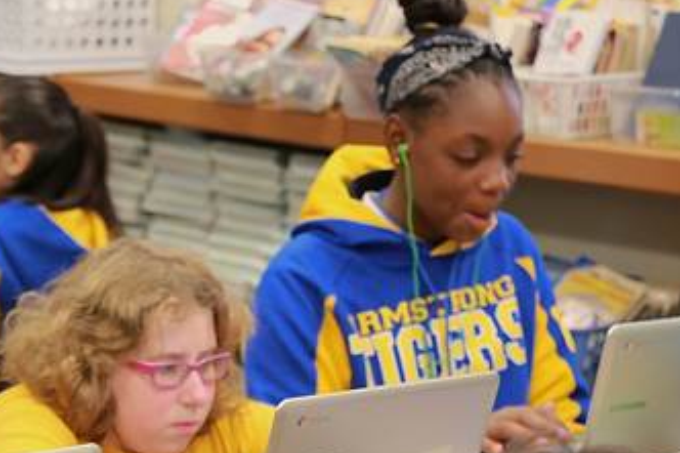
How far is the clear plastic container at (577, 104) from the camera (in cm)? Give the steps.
Edge pixels: (517, 79), (637, 83)
Physical size ≈ 22.5 cm
Size in the image = √((637 - 517)² + (83 - 79)²) = 120 px
Focal length ≈ 1990 px
Depth = focal length × physical size / size in the image = 1990 × 22.5 / 120 = 373.1 cm
